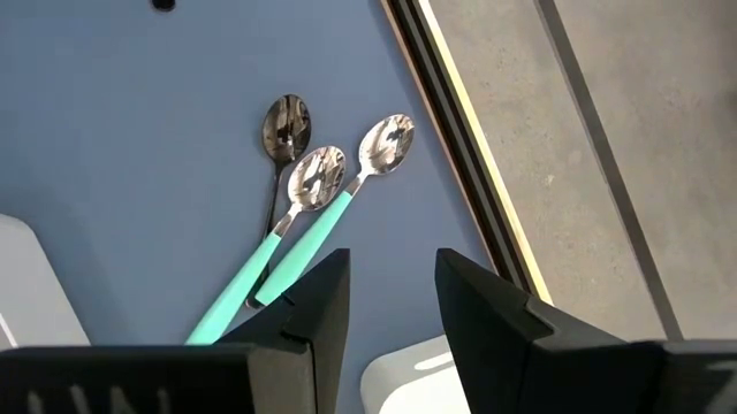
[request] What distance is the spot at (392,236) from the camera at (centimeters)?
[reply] 32.9 centimeters
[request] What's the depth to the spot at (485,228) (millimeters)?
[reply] 347 millimeters
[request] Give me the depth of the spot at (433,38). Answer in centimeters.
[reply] 34.5 centimeters
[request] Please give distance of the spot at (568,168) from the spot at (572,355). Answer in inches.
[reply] 59.4 inches
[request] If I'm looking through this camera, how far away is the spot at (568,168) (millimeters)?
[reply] 1367 millimeters
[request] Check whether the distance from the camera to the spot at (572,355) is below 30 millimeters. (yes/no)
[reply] No
